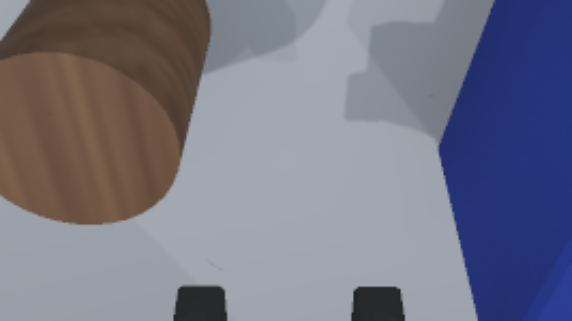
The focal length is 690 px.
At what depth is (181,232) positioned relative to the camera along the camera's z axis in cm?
18.7

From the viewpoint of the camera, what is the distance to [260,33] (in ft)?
0.48

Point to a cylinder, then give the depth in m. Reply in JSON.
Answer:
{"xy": [91, 88], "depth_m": 0.106}

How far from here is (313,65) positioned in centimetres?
15.1

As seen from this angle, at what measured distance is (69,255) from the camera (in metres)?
0.20

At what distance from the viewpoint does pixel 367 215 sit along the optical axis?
0.18 meters

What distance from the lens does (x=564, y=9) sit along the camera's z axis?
0.349 ft
